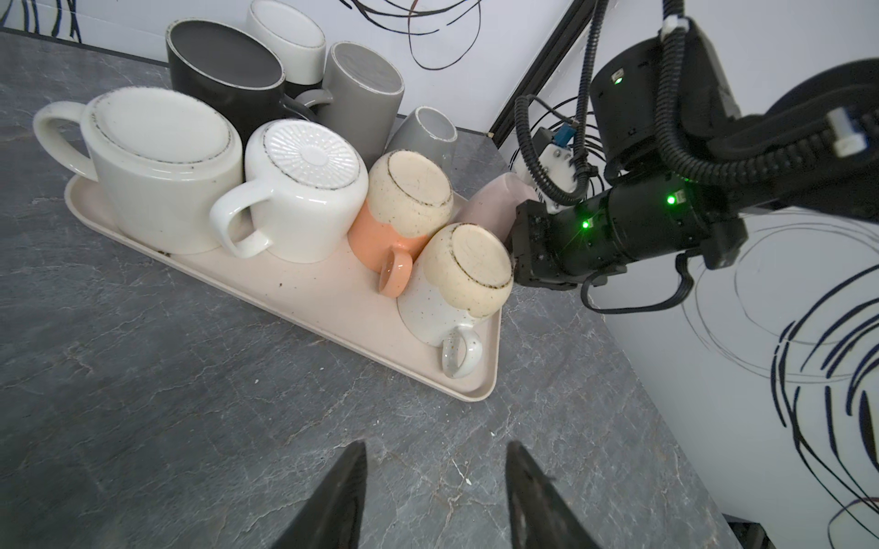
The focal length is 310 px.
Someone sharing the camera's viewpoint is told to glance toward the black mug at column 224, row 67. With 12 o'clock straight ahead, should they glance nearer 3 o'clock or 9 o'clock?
9 o'clock
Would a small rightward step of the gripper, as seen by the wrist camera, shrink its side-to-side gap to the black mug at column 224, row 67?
No
